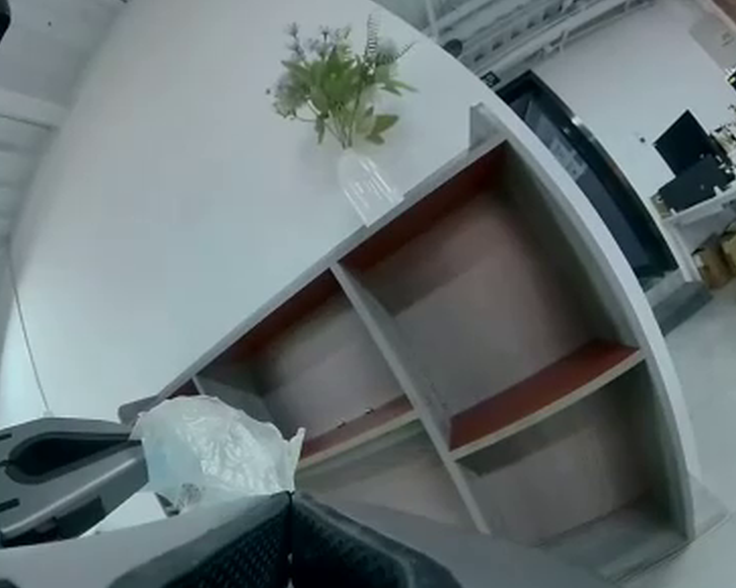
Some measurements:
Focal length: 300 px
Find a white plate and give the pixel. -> This photo doesn't show any white plate.
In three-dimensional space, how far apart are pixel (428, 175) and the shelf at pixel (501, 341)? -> about 0.276 m
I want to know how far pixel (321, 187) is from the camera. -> about 0.546 m
